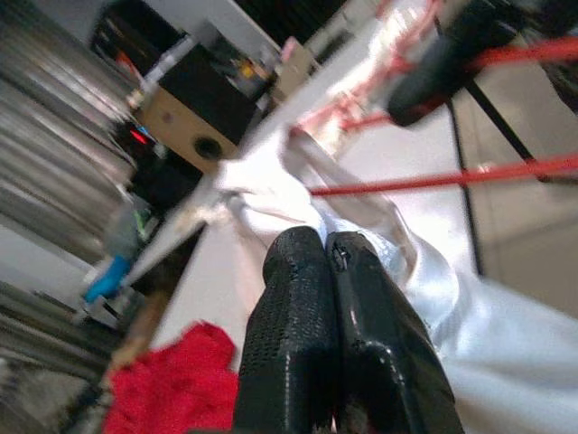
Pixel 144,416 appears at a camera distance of 40.1cm.
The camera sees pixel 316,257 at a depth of 7.6cm.
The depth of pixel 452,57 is 18.8cm.
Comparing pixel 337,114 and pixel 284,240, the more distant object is pixel 337,114.
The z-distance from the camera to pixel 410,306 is 6.9cm.
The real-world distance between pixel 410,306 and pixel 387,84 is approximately 61.5cm.
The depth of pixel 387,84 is 61.8cm.
